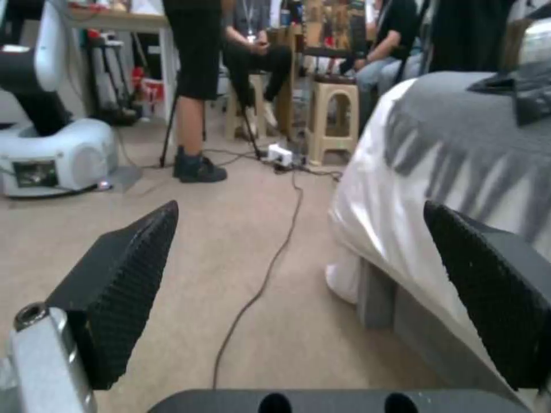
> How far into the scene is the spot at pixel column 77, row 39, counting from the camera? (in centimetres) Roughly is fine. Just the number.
219
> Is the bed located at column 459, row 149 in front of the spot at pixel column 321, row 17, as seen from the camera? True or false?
True
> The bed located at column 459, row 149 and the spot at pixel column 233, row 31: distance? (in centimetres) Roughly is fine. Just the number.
209
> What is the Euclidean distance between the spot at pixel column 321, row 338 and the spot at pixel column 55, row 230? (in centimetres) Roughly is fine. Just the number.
118
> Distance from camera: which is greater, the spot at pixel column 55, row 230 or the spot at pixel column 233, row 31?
spot at pixel column 233, row 31
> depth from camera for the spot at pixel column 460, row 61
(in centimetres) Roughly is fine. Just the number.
98
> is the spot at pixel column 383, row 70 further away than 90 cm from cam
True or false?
True
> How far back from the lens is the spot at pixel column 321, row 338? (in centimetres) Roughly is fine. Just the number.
80
